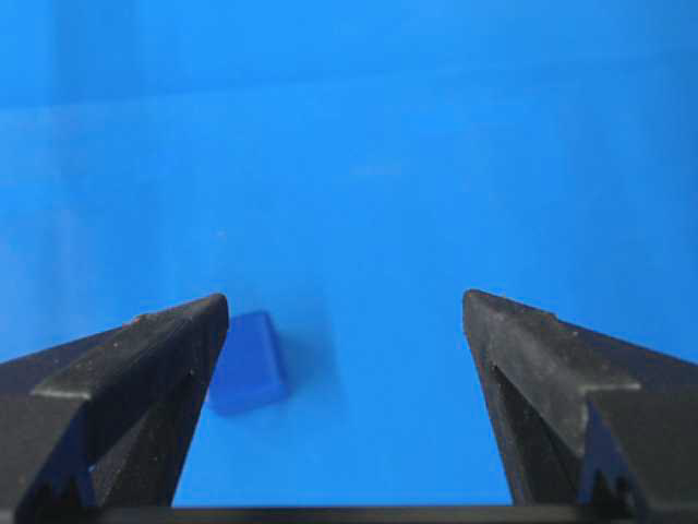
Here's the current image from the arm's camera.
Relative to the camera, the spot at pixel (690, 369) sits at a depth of 9.6 centimeters.
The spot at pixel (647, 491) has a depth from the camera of 7.8 centimeters.
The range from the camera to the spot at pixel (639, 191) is 40.9 centimeters.
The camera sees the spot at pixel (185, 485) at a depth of 36.1 centimeters.
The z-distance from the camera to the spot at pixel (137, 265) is 40.4 centimeters.
